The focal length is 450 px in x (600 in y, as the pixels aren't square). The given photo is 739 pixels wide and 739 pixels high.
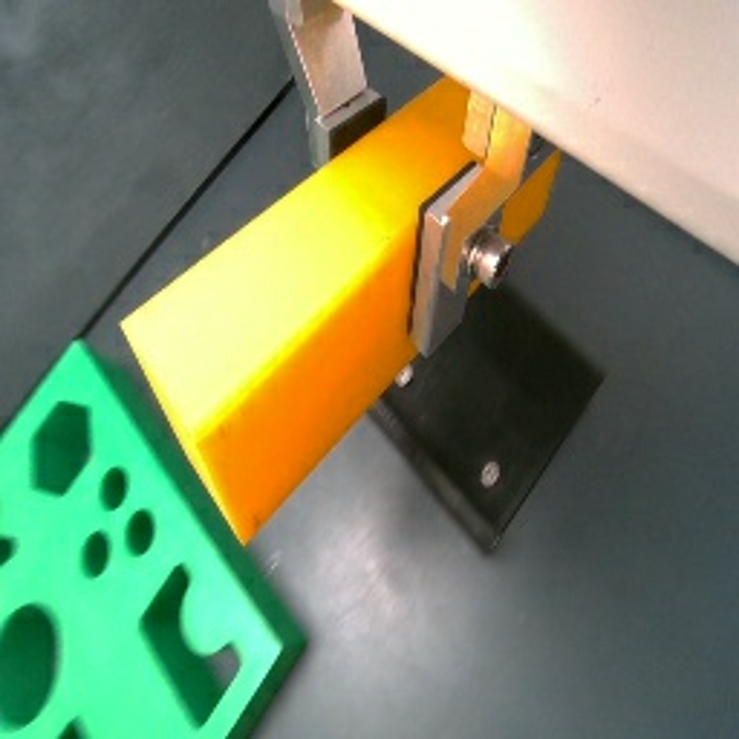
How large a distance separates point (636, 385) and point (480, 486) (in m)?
0.11

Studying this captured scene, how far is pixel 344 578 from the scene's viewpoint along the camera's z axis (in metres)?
0.30

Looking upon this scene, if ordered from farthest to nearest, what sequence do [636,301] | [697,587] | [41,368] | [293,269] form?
[41,368] > [636,301] > [697,587] > [293,269]

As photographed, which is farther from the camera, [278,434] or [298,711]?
[298,711]

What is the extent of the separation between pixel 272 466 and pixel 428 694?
0.21 meters

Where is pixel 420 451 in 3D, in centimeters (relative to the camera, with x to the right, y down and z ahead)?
(3.3, 3.3, 25.2)

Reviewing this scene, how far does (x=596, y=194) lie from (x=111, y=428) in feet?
1.21

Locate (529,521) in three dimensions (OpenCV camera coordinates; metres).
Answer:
(0.107, 0.071, 0.285)

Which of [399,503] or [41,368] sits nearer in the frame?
[399,503]

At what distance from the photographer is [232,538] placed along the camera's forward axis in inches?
12.26

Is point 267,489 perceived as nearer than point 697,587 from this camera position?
Yes

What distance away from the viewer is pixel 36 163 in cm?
35.0

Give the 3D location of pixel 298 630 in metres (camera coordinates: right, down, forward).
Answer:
(-0.040, 0.126, 0.292)

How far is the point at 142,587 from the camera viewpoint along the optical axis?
27.2 centimetres

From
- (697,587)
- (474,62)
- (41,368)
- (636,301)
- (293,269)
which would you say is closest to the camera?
(474,62)

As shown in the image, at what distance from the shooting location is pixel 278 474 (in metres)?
0.12

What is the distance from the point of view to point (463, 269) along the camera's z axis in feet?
0.40

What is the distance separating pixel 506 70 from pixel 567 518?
0.26 metres

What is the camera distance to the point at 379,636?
286 millimetres

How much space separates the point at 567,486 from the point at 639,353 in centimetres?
8.4

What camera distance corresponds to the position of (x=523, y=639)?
27.0 cm

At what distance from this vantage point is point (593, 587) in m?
0.27

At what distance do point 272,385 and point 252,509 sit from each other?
0.105 ft
